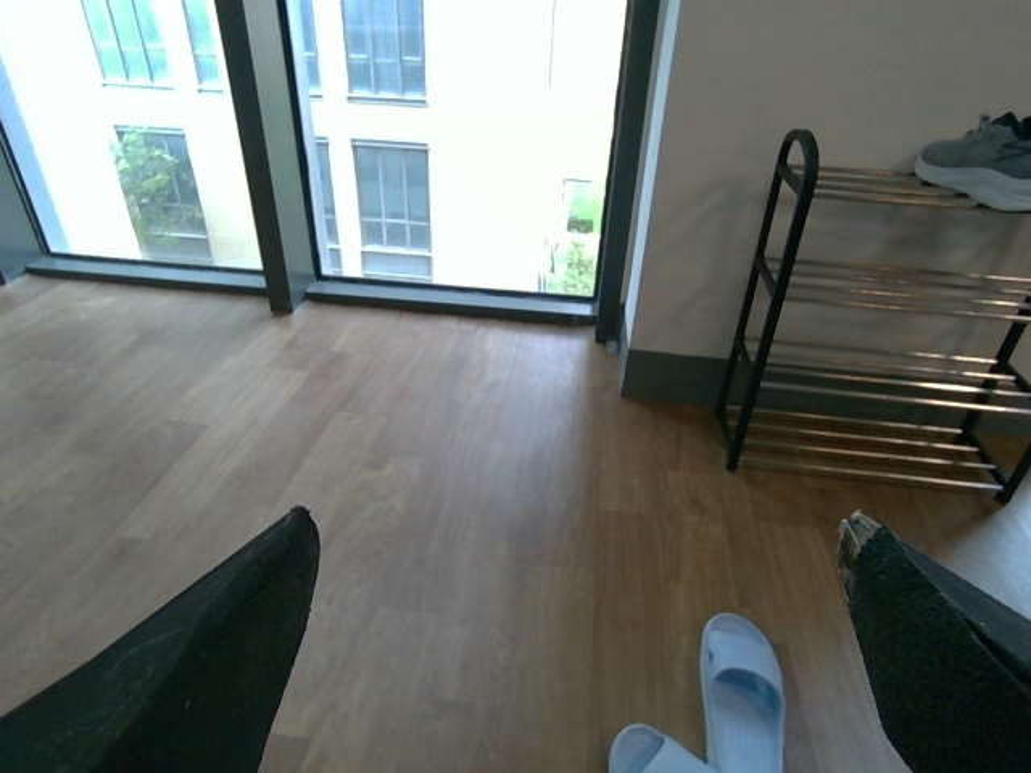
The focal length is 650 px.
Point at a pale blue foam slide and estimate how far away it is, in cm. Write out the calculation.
Location: (743, 683)
Edge pixels: (703, 696), (782, 691)
Span in the image = sqrt((782 - 703)^2 + (696 - 691)^2) = 79 px
Real span ≈ 8.3 cm
Distance from the camera = focal length * real span / span in the image = 650 * 8.3 / 79 = 68.3 cm
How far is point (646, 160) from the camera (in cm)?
119.6
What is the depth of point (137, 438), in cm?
110.4
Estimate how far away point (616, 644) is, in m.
0.757
